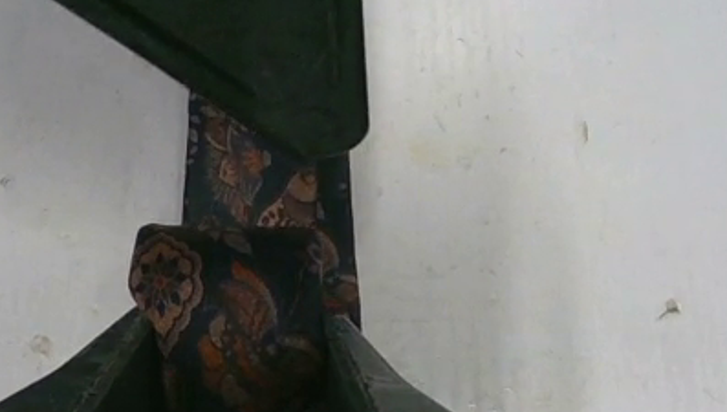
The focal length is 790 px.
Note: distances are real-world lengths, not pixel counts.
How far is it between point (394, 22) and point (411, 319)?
82 millimetres

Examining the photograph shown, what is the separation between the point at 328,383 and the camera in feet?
0.42

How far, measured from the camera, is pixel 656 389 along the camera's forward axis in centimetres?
20.1

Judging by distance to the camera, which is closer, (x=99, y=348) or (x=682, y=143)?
(x=99, y=348)

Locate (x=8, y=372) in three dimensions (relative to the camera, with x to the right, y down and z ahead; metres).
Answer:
(-0.085, 0.040, 0.179)

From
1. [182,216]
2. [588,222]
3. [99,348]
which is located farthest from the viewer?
[588,222]

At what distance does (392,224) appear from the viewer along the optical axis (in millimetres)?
204

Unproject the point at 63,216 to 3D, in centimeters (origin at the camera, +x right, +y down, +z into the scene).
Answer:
(-7.6, 0.3, 19.2)

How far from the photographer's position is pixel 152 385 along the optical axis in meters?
0.13

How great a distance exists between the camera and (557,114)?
21.9cm

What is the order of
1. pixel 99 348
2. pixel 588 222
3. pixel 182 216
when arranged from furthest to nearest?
pixel 588 222
pixel 182 216
pixel 99 348

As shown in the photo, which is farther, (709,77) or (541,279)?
(709,77)

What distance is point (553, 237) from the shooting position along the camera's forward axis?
0.21 m

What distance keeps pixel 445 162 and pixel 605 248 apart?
46 millimetres

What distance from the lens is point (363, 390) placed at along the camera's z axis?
0.10 meters

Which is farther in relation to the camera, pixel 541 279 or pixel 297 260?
pixel 541 279

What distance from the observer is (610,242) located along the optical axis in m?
0.21

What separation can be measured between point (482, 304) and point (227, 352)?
91mm

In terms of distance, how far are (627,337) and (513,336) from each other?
0.093 feet

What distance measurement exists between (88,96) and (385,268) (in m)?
0.09

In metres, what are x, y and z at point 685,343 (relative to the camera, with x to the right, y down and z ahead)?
(0.079, 0.034, 0.205)

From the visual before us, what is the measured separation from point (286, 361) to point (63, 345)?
0.267ft

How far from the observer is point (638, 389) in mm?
200
